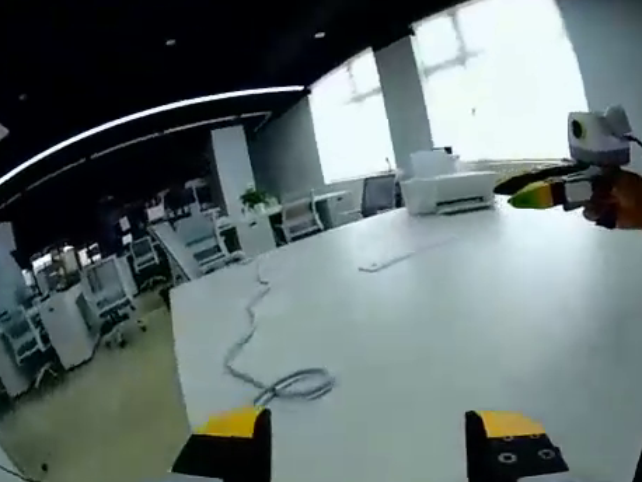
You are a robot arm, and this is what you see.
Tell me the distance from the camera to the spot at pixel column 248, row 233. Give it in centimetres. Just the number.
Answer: 319
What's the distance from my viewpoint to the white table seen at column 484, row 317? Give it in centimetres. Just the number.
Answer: 36
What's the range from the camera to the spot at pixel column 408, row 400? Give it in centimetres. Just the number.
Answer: 25
